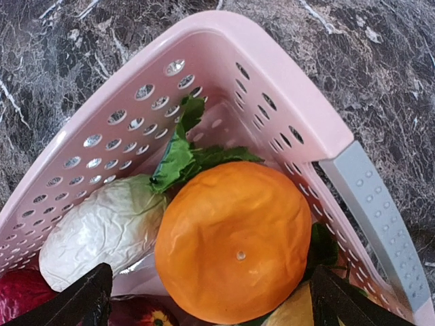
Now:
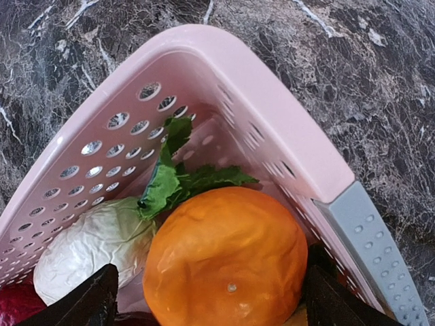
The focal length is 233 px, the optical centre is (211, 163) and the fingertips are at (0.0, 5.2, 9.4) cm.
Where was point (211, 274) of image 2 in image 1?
[223, 240]
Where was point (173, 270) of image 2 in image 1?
[187, 235]
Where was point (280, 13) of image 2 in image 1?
[284, 11]
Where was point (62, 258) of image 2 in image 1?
[72, 233]
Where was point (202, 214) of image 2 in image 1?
[215, 181]
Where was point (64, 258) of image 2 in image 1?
[74, 232]
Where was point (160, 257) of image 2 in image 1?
[173, 223]
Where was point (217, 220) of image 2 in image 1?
[229, 185]
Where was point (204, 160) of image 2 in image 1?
[213, 141]
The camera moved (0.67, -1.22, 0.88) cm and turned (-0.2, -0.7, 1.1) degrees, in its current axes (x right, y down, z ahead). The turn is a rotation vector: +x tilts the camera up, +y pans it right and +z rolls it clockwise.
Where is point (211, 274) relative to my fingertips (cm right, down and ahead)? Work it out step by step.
Match in image 1: (223, 240)
Lens distortion: too large to triangulate
Depth ≈ 8.3 cm
Right of the camera ≈ 0.0 cm
Down from the camera ≈ 4.3 cm
Offset = (right, down, depth) − fingertips = (0.0, 4.3, 8.3) − (0.0, 5.2, 9.4) = (0.0, -0.9, -1.1) cm
Is that point where the fingertips would close? maybe
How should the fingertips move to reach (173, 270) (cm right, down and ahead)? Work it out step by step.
Match in image 1: (187, 235)
Lens distortion: too large to triangulate
Depth ≈ 8.4 cm
Right of the camera ≈ -1.5 cm
Down from the camera ≈ 4.2 cm
Offset = (right, down, depth) − fingertips = (-1.5, 4.2, 8.4) − (0.0, 5.2, 9.4) = (-1.5, -1.0, -1.0) cm
Is that point where the fingertips would close? maybe
